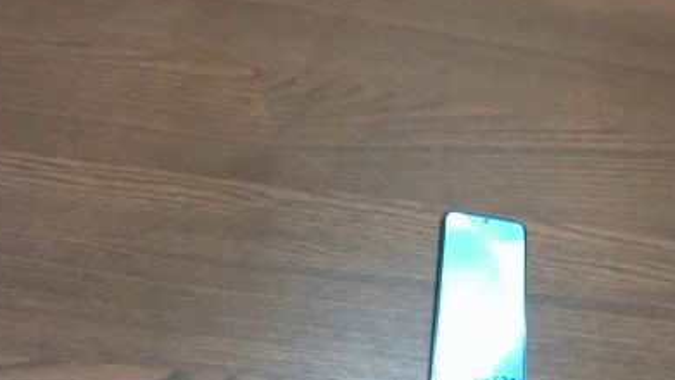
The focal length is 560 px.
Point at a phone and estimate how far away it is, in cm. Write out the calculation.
Location: (479, 346)
Edge pixels: (438, 303), (525, 310)
Apparent size = sqrt((525 - 438)**2 + (310 - 303)**2) = 87 px
Real size ~ 7.5 cm
Depth = focal length * real size / apparent size = 560 * 7.5 / 87 = 48.3 cm
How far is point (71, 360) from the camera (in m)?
0.393
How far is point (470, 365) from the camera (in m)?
0.443
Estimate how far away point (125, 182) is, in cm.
45.6
